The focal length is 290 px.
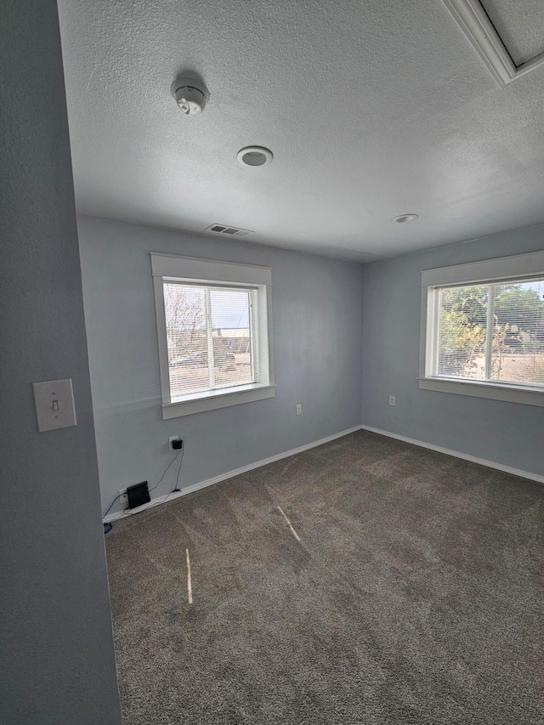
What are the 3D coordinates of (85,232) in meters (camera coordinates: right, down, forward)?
(-1.39, -0.97, 2.20)

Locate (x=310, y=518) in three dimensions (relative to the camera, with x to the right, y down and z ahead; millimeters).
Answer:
(308, 1247, 2348)

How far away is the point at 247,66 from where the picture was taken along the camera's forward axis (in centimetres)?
100

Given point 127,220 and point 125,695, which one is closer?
point 125,695

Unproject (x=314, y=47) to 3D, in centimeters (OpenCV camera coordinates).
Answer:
(13, -101, 94)

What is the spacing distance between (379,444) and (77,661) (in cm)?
357

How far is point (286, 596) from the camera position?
1670mm

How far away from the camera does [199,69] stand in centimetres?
101

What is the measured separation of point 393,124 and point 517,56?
42cm

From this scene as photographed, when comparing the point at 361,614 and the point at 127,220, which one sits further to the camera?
the point at 127,220

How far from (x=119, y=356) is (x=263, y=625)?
203cm

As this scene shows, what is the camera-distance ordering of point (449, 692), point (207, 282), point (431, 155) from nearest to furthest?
point (449, 692) → point (431, 155) → point (207, 282)

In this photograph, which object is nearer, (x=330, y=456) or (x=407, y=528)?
(x=407, y=528)

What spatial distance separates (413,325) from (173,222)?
2954 millimetres

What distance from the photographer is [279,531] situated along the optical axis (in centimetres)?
221

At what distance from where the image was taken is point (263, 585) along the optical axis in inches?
68.7

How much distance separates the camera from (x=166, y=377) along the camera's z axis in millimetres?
2602

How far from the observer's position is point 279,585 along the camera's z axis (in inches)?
68.6

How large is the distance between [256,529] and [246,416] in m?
1.16

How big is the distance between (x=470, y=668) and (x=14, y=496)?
6.26 feet

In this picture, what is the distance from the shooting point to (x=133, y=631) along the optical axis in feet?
4.88

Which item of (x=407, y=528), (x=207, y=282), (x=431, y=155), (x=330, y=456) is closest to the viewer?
(x=431, y=155)

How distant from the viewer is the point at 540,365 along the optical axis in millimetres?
2842
